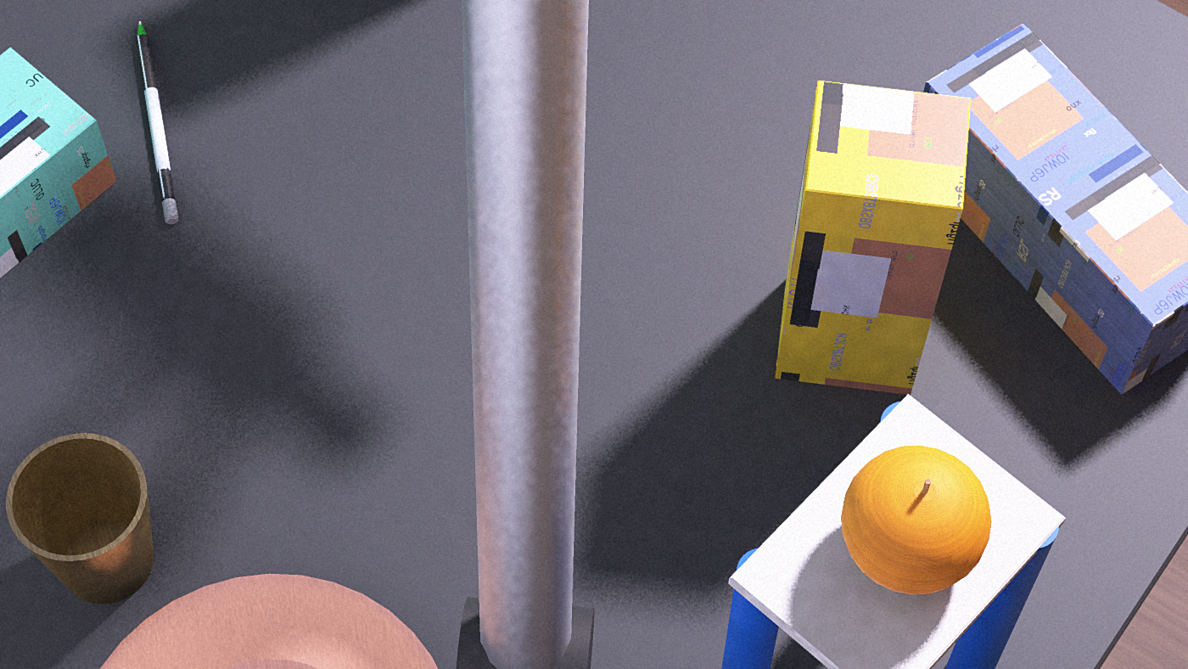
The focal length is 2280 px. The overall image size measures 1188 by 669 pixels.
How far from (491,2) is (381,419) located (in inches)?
22.27

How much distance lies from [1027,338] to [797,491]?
163 millimetres

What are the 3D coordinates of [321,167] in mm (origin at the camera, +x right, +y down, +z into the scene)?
(-160, -98, 1332)

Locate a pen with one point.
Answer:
[156,126]

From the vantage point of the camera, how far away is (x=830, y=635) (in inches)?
38.87

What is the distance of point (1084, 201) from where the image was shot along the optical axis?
122.8 cm

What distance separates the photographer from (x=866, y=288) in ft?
3.83

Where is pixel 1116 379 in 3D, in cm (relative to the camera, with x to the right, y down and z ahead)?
(28.9, 2.5, 125.8)

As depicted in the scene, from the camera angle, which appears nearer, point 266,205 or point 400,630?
point 400,630

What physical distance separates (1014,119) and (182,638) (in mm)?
529

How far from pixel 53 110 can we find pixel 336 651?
0.35 m

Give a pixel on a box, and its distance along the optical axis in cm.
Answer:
(1073, 206), 122.7 cm

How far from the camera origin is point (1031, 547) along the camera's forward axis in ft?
3.31

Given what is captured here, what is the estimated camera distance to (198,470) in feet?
4.07

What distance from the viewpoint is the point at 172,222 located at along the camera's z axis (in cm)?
131.0

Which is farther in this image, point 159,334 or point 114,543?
point 159,334

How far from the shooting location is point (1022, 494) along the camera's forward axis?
1.02 m

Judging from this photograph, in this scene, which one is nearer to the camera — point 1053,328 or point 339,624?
point 339,624

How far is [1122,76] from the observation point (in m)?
1.36
